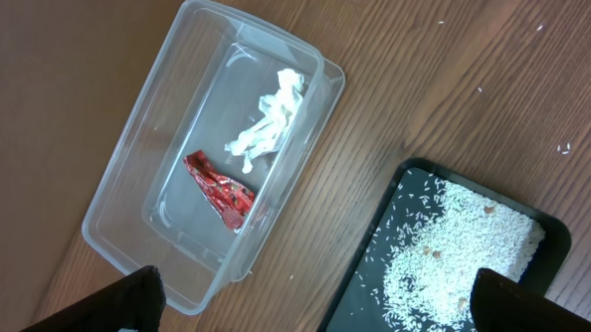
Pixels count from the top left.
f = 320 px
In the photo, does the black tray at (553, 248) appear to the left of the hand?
no
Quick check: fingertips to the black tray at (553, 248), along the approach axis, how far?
20.6 centimeters
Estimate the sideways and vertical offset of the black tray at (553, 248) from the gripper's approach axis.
25.4 centimeters right; 15.1 centimeters down
